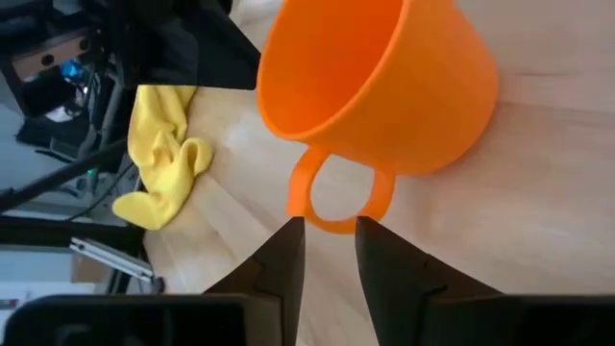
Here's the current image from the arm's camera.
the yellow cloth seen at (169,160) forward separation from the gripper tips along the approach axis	0.355 m
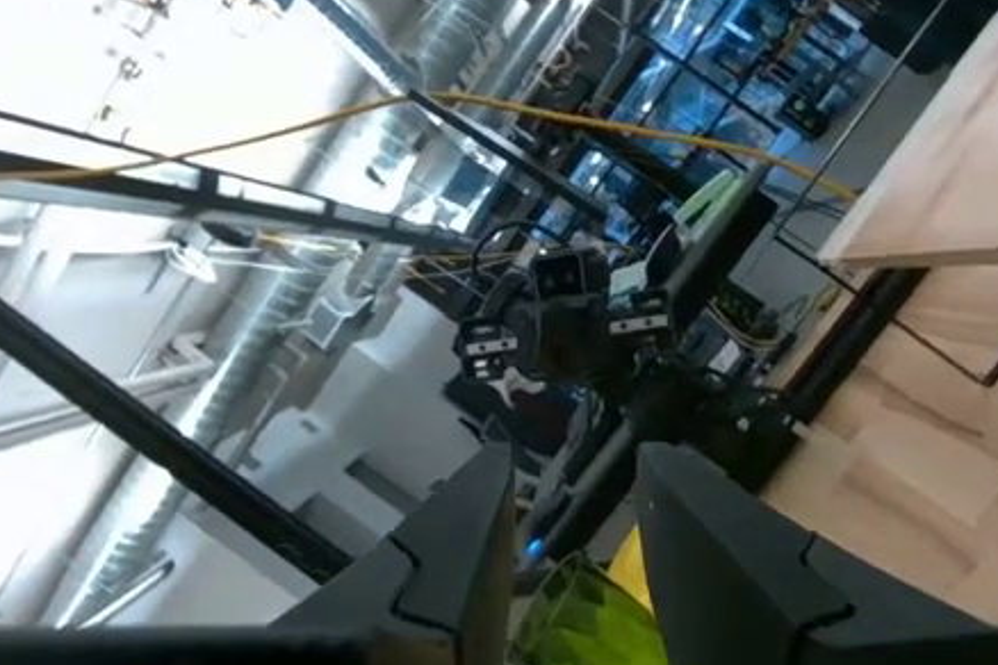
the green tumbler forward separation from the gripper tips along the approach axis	0.292 m
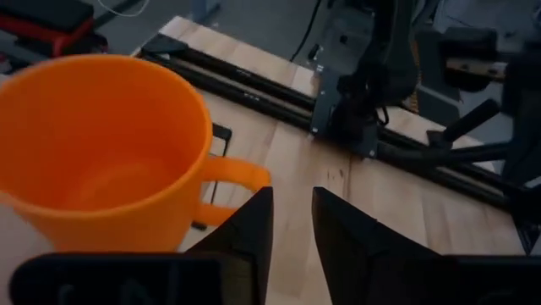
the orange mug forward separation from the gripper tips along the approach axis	0.056 m
